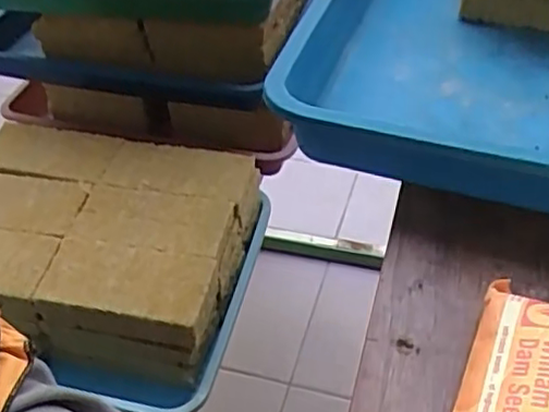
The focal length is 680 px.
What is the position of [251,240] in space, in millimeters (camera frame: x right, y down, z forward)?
(-26, 38, 748)

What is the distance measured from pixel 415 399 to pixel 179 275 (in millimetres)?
359

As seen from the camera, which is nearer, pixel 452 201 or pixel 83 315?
pixel 452 201

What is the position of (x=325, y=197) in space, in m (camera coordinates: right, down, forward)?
(0.106, -0.017, 1.430)

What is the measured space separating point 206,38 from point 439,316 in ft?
1.75

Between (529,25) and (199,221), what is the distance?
33.7 cm

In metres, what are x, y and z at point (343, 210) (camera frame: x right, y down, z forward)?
(0.144, 0.010, 1.425)

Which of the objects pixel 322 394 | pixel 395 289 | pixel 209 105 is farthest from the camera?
pixel 322 394

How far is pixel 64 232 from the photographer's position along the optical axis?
653mm

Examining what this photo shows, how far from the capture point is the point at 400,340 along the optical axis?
0.998ft

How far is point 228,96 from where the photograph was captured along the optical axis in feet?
2.53

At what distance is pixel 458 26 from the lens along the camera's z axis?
521 mm

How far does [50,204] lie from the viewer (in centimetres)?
68.6

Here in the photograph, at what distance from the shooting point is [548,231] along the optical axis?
0.35 metres

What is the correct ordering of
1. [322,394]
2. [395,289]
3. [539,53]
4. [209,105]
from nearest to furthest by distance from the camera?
[395,289], [539,53], [209,105], [322,394]

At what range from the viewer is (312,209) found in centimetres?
147.9

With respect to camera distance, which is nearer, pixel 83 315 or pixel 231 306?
pixel 83 315

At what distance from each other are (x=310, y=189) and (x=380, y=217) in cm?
15.8

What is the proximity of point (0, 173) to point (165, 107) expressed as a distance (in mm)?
226

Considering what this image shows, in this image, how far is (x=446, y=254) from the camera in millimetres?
342

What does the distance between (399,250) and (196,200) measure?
377 millimetres

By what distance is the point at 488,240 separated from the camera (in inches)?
13.62

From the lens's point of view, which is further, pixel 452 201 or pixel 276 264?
pixel 276 264
